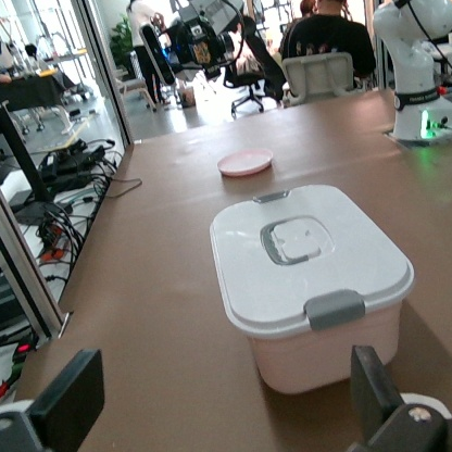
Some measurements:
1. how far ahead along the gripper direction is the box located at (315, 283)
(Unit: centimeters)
34.4
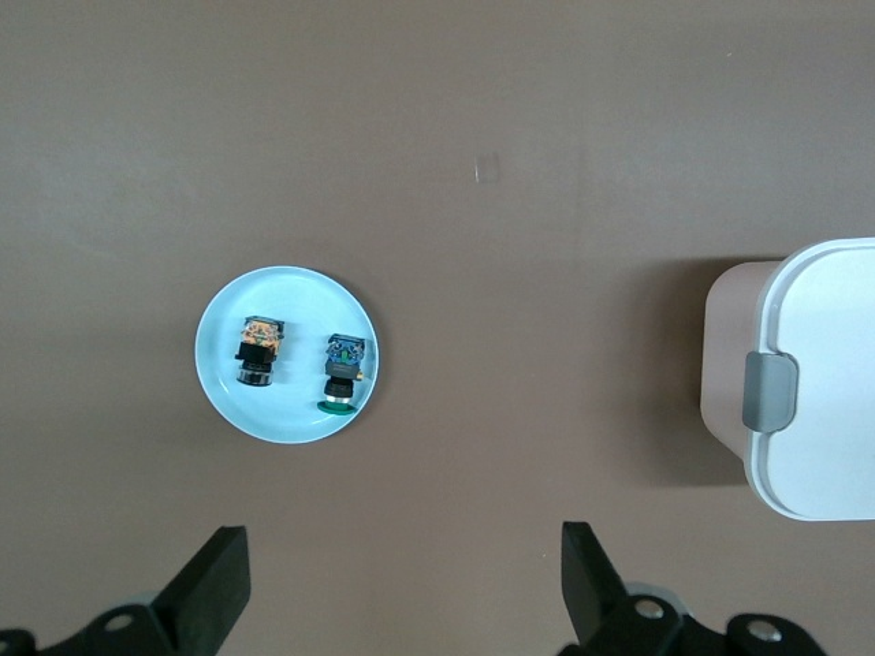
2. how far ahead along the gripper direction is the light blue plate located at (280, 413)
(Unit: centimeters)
39.5
